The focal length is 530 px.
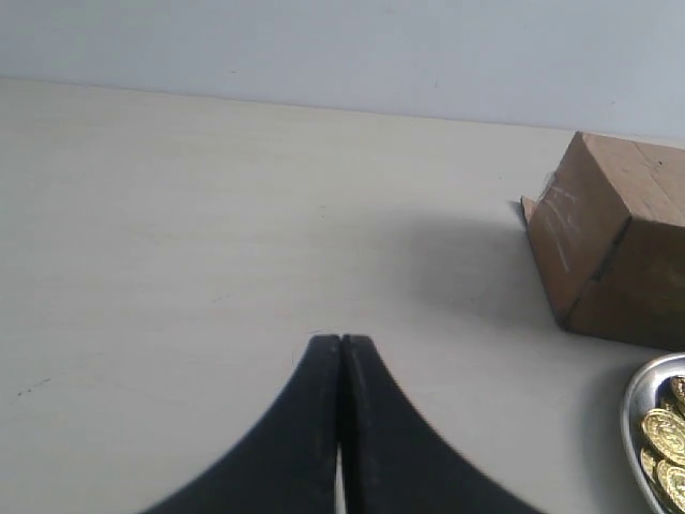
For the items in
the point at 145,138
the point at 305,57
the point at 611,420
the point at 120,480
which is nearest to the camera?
the point at 120,480

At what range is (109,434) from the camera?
285 millimetres

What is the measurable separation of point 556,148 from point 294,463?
68.2 centimetres

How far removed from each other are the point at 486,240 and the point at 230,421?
11.27 inches

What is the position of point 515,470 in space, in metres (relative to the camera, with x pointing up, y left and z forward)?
(-0.134, -0.098, 0.300)

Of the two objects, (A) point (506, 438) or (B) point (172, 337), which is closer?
(A) point (506, 438)

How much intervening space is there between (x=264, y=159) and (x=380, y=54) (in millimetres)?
214

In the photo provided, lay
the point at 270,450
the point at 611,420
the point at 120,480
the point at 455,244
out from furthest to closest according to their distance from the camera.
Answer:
1. the point at 455,244
2. the point at 611,420
3. the point at 120,480
4. the point at 270,450

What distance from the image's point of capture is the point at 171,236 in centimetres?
42.6

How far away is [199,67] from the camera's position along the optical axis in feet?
2.108

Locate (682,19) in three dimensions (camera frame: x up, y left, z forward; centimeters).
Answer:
(26.1, -41.7, 64.9)

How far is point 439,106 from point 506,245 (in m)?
0.284

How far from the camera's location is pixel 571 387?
0.355 meters

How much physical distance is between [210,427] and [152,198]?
0.783ft

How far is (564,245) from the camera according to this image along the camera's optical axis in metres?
0.413

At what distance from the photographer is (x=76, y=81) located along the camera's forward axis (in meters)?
0.643

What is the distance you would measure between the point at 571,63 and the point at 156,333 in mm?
598

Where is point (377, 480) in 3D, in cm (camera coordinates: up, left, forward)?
(-3.0, -0.4, 6.5)

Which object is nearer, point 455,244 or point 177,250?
point 177,250

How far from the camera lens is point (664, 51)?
67.5cm

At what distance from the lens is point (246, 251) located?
424mm

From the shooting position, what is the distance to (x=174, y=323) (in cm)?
35.2

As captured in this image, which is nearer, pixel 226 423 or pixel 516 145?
pixel 226 423
